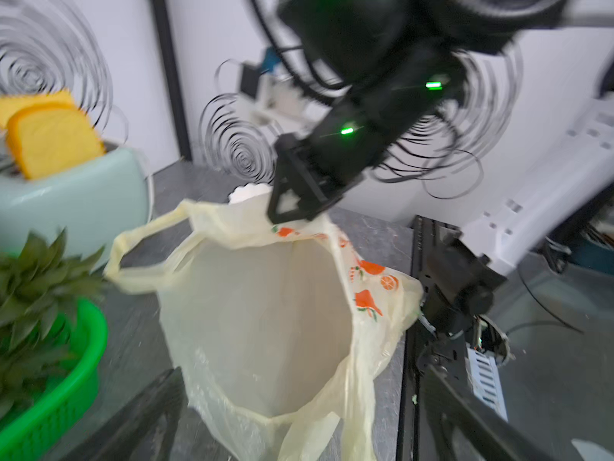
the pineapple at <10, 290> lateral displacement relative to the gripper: left: 277 mm
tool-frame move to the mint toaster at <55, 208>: left: 344 mm, down: 45 mm, forward: 274 mm
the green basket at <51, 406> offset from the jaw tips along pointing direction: 72 mm
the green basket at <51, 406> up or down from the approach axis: down
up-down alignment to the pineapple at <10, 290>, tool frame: down: 68 mm
